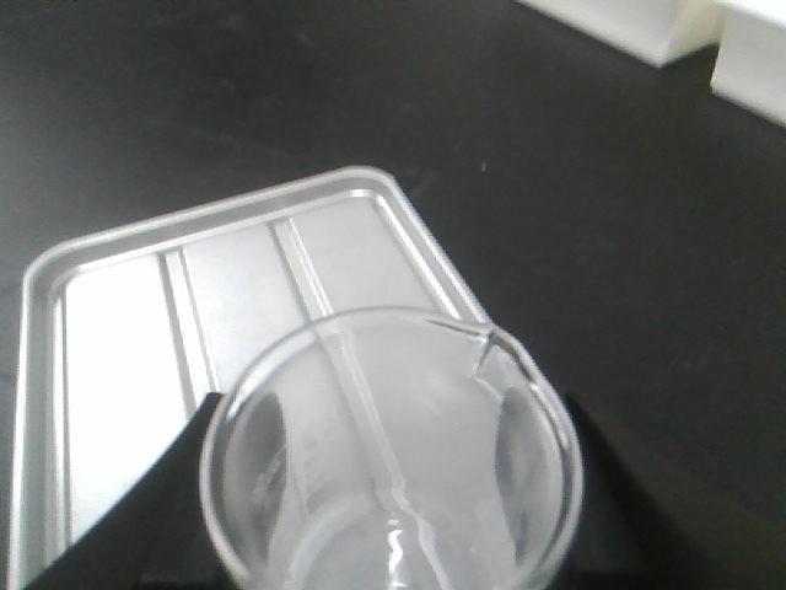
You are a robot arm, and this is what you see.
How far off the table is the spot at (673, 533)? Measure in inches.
3.8 inches.
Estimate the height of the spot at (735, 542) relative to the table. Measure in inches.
3.9 inches.
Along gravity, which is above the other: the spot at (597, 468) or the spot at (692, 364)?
The spot at (597, 468).
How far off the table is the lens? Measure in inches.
6.6 inches.
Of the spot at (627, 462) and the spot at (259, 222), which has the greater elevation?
The spot at (627, 462).
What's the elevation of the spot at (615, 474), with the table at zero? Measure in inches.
3.4 inches.
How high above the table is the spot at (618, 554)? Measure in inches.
3.4 inches.
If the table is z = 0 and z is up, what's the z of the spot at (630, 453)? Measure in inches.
3.4 inches.
